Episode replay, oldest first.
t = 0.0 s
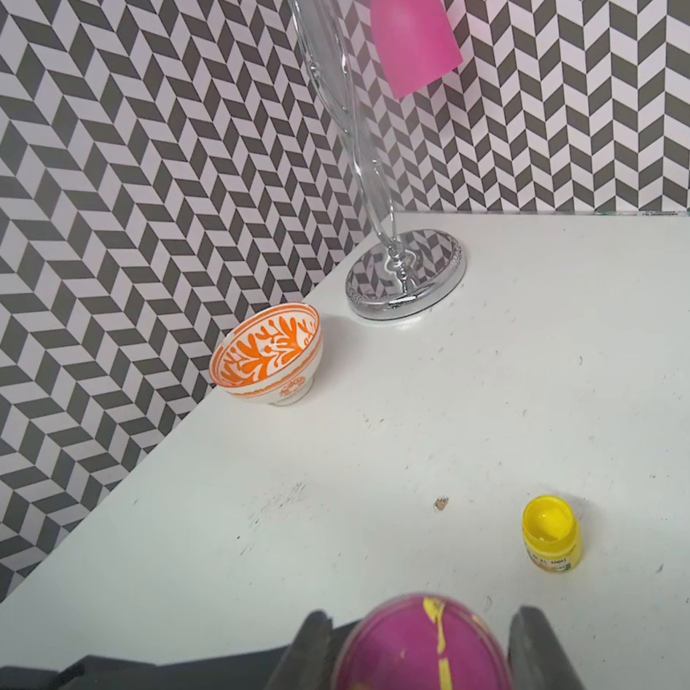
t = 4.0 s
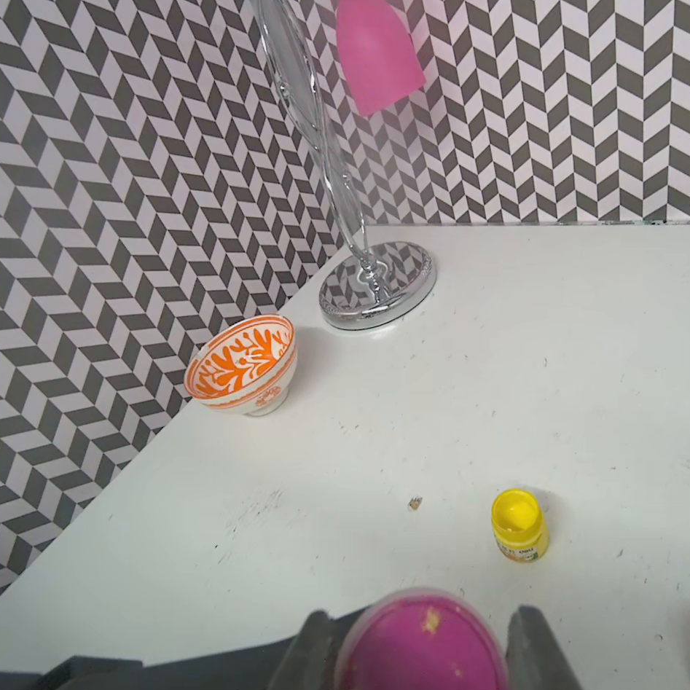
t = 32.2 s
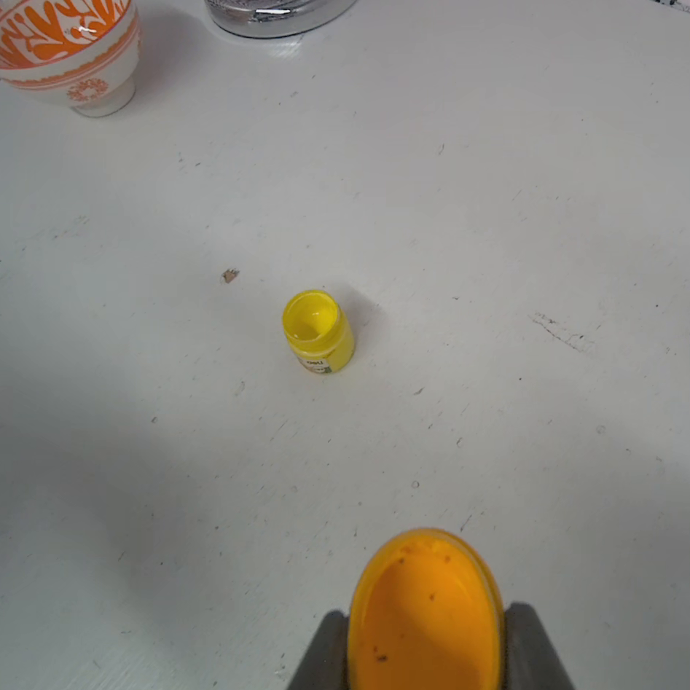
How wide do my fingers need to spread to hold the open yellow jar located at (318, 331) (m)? 0.032 m
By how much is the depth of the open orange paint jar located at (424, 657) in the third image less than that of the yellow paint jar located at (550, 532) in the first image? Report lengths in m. 0.204 m
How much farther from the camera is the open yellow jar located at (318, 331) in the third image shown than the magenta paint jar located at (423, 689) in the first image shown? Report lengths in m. 0.187 m
